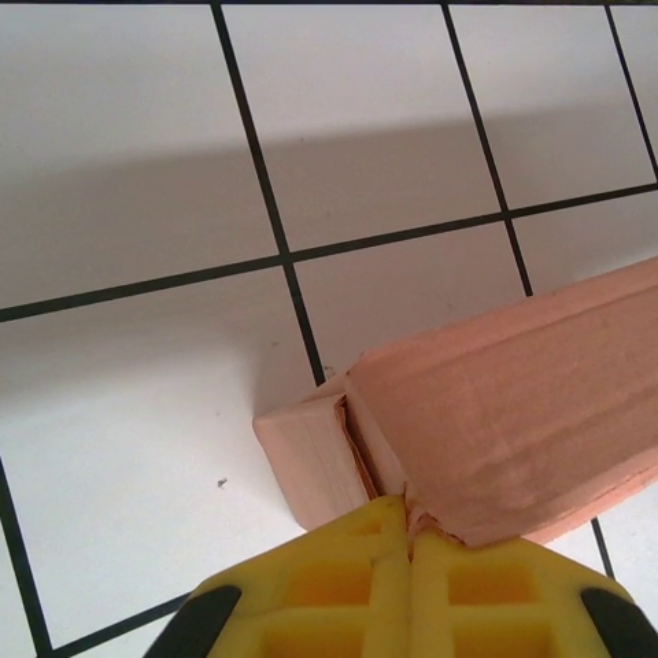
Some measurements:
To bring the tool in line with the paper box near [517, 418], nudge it right.
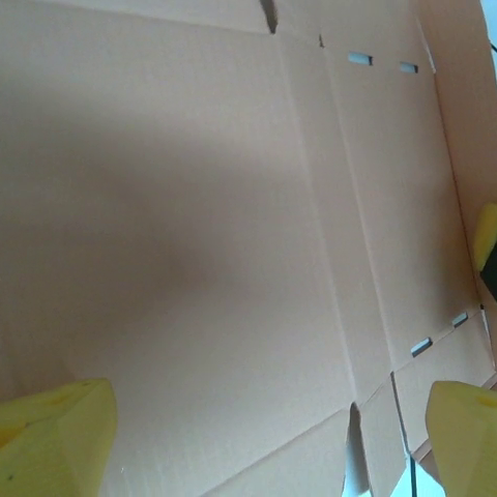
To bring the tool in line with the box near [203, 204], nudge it left.
